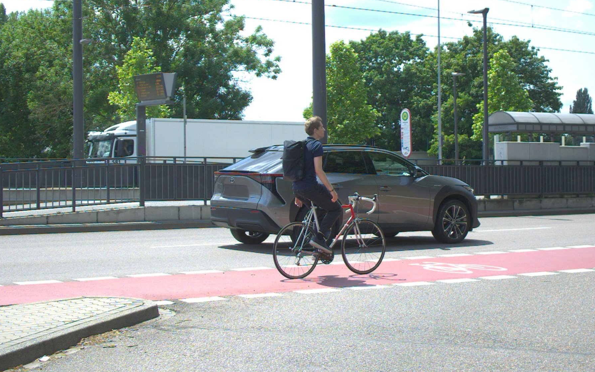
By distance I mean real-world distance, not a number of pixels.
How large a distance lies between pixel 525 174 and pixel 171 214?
1017 cm

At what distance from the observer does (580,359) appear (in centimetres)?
867

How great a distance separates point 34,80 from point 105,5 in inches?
537

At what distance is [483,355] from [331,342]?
4.31 ft

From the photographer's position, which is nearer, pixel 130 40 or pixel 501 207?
pixel 501 207

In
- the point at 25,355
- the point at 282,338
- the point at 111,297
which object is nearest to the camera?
the point at 25,355

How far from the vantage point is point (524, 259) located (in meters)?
16.5

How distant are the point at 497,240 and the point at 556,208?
9069 mm

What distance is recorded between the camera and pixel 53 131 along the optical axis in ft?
244

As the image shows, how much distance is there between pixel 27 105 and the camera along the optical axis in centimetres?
7673

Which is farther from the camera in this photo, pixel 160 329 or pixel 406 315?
pixel 406 315

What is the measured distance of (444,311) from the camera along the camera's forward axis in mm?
11132

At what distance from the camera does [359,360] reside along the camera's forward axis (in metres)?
8.64

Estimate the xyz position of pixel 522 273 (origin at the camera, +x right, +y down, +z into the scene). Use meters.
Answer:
(2.86, 1.11, 14.54)

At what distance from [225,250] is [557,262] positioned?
4922mm

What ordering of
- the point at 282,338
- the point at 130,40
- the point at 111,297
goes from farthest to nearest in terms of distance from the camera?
the point at 130,40 > the point at 111,297 > the point at 282,338

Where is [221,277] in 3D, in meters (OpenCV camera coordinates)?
(-0.92, 1.10, 13.83)

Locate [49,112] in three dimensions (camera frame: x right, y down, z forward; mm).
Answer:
(-14803, -4331, 67945)

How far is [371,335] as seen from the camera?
31.8ft

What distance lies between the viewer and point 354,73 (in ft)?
211

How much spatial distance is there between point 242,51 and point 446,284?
5912 centimetres

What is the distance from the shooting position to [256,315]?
35.1 feet

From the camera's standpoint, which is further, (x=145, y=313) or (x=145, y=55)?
(x=145, y=55)
